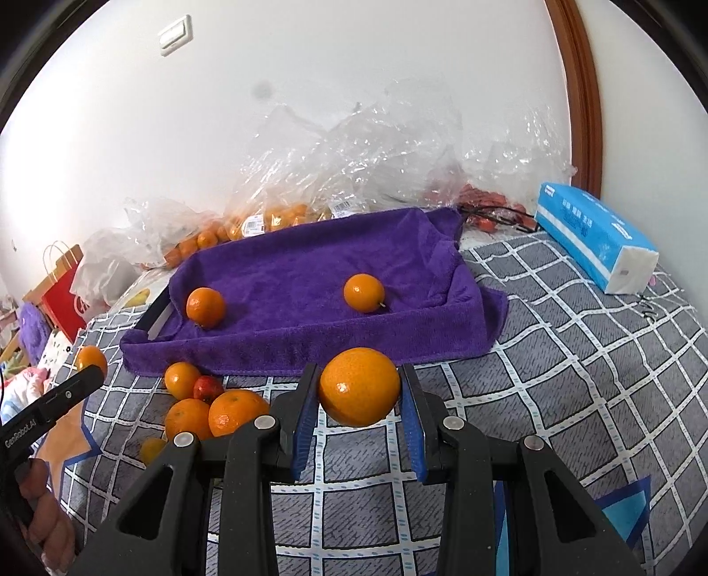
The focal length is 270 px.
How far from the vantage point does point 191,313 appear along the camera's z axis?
0.748 ft

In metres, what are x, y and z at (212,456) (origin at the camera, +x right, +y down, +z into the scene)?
(-0.042, 0.044, 0.061)

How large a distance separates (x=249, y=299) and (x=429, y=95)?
0.979ft

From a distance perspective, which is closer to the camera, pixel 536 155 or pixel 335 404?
pixel 335 404

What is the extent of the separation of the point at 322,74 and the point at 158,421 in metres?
0.537

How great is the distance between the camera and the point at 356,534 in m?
0.096

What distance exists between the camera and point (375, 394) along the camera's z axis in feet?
0.310

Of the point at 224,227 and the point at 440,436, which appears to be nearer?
the point at 440,436

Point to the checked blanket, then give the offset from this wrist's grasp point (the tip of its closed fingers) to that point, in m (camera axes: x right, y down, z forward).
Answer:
[575, 398], offset (0.129, 0.021, -0.012)

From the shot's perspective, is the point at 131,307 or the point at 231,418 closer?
the point at 231,418

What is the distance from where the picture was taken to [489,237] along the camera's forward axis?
310 millimetres

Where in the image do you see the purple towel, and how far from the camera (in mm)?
(309, 265), 314 mm

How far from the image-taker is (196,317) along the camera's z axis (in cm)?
22.8

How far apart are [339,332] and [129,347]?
8.30 inches

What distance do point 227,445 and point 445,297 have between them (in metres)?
0.191

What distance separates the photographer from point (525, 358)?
0.159 meters

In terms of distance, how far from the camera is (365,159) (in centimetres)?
34.0

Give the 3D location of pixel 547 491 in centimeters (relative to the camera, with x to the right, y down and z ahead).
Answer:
(4.6, 4.6, 4.2)

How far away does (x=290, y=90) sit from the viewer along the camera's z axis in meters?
0.366
